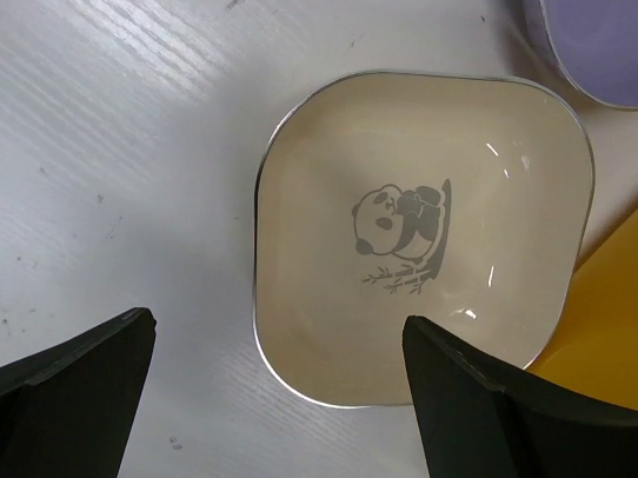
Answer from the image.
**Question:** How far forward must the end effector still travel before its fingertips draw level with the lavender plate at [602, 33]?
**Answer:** 13.1 centimetres in the pointing direction.

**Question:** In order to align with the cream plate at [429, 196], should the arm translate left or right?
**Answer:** From what I can see, right.

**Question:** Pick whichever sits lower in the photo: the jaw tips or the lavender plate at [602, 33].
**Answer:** In the photo, the jaw tips appear lower than the lavender plate at [602, 33].

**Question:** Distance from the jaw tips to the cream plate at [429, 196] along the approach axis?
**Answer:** Approx. 8.3 centimetres.

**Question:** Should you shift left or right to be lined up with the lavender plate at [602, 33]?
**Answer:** Hmm, right.

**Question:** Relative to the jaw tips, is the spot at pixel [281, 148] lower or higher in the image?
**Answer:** In the image, the spot at pixel [281, 148] appears higher than the jaw tips.

